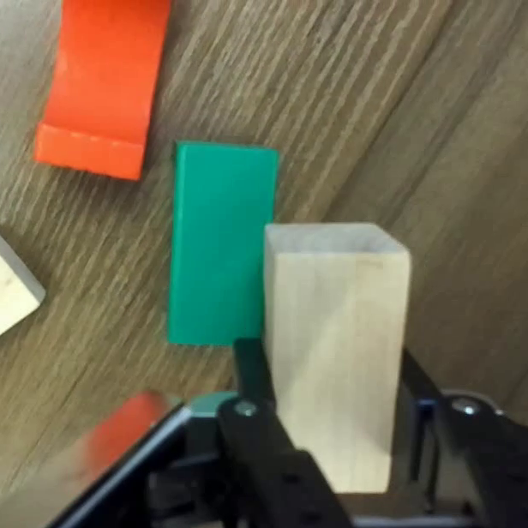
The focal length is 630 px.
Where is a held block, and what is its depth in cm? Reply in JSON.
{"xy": [338, 333], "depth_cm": 15.0}
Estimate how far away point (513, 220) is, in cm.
22.4
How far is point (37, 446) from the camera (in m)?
0.23
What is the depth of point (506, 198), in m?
0.22
